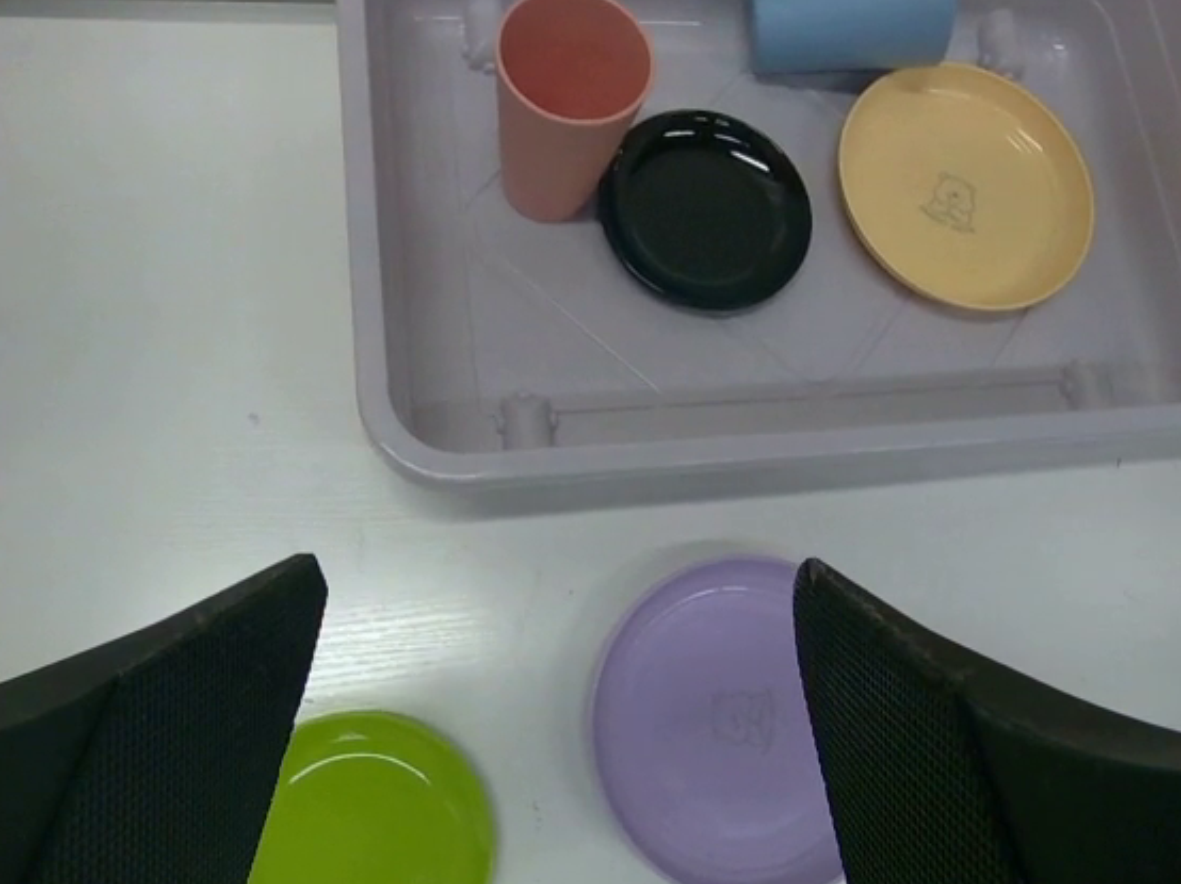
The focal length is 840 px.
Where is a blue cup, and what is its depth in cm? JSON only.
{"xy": [853, 11], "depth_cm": 56.4}
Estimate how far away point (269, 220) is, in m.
0.534
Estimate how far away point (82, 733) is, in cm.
7.9
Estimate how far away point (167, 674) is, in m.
0.095
